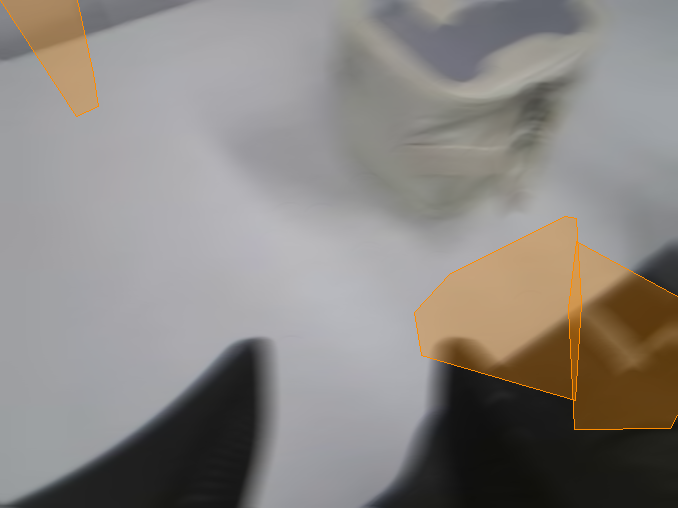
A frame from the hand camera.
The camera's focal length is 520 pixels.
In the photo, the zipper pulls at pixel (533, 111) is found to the right of the gripper.
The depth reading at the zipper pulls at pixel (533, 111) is thirty-seven centimetres.
